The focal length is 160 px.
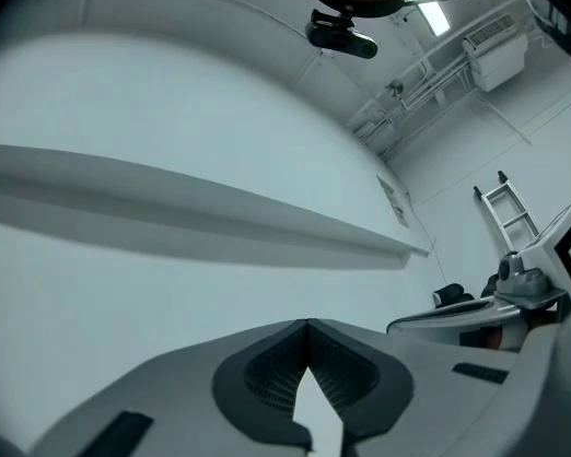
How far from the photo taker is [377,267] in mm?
947

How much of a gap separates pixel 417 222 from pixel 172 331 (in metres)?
2.237

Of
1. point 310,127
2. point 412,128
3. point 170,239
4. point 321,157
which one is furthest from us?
point 412,128

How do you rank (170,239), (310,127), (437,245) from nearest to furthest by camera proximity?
(170,239) < (310,127) < (437,245)

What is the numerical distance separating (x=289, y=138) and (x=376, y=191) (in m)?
0.807

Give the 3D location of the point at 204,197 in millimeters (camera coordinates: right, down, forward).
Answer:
(-250, -97, 489)

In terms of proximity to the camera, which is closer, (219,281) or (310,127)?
(219,281)

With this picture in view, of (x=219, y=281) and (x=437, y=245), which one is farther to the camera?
(x=437, y=245)

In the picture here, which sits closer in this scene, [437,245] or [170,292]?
[170,292]

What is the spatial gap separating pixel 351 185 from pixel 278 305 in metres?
0.811

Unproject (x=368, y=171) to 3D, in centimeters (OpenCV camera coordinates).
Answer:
(72.0, -52.2, 132.4)

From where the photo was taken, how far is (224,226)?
0.568 m

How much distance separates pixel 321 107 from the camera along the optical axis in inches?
66.03

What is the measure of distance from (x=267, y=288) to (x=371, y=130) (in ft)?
7.849

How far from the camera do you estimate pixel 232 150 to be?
0.549m

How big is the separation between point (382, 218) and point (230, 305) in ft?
3.318

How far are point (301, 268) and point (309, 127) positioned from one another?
98.9 centimetres

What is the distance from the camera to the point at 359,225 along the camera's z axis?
2.502ft

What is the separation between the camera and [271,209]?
23.07 inches

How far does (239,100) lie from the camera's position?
770mm

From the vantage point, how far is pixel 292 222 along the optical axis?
66.4 cm

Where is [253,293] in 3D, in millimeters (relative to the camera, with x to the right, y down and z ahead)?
(-105, 204, 501)

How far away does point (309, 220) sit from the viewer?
0.667 metres
